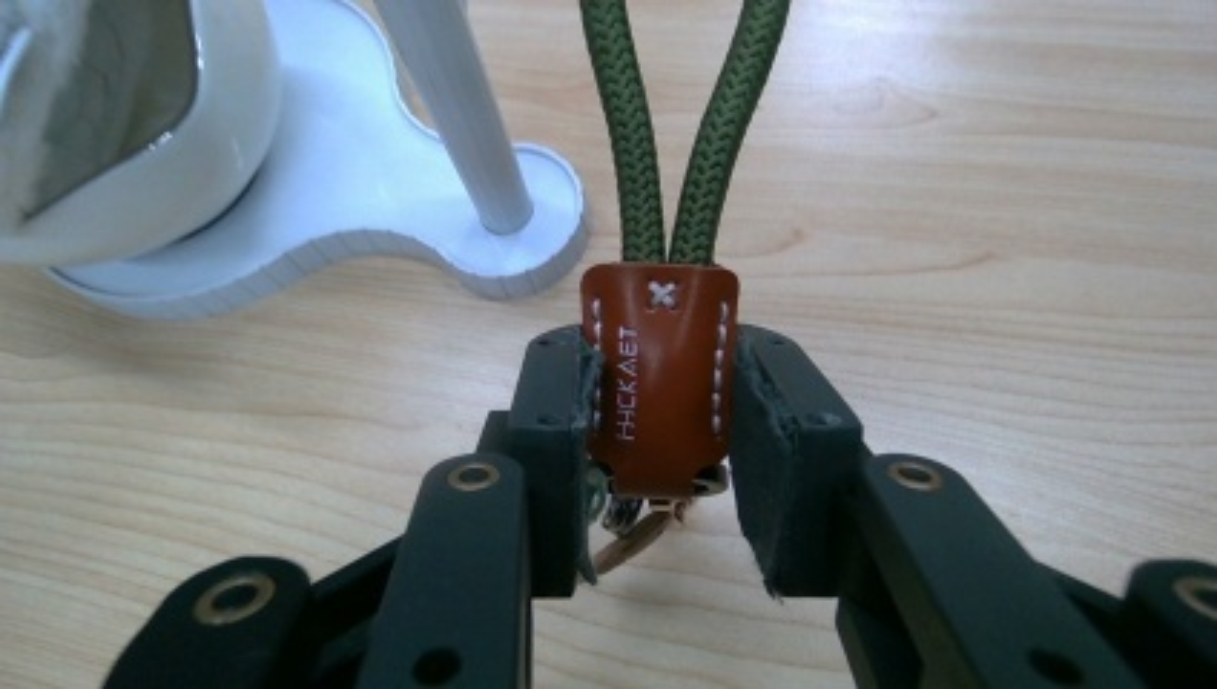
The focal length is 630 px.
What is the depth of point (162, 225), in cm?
20.4
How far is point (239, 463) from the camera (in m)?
0.217
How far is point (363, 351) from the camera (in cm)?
22.9
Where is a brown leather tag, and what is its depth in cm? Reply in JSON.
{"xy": [655, 305], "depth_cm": 8.0}
